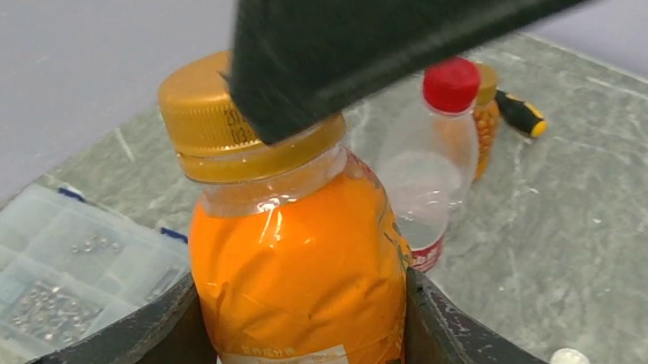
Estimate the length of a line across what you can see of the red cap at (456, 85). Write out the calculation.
Actual size: about 3.1 cm
Endpoints: (423, 79), (477, 90)
Size in pixels = sqrt((477 - 423)^2 + (90 - 79)^2) = 55 px
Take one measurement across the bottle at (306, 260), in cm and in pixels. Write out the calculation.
Actual size: about 5.1 cm
Endpoints: (198, 288), (400, 236)
Size in pixels = sqrt((400 - 198)^2 + (288 - 236)^2) = 209 px
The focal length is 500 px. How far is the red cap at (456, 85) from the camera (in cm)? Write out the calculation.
Distance from the camera = focal length * actual size / size in pixels = 500 * 3.1 / 55 = 28.2 cm
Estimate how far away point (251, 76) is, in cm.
7.7
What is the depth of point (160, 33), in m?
0.575
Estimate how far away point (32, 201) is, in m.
0.455
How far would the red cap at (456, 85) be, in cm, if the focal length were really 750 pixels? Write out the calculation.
Distance from the camera = focal length * actual size / size in pixels = 750 * 3.1 / 55 = 42.3 cm
